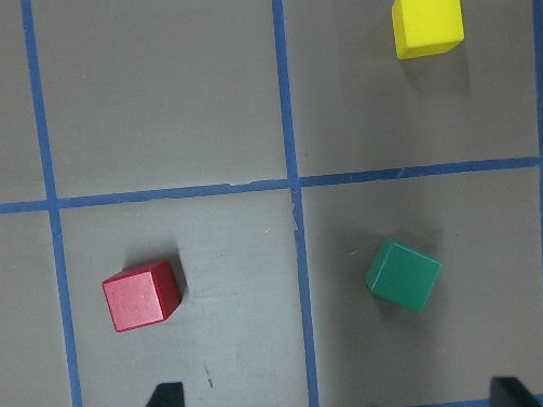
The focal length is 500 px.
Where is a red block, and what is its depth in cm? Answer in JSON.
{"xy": [141, 295], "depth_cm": 45.2}
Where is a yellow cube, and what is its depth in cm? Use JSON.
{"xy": [426, 12], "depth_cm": 42.8}
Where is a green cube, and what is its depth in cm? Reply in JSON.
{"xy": [403, 274], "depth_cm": 44.4}
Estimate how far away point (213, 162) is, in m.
0.488
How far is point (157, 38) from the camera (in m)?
0.479
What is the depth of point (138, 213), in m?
0.494
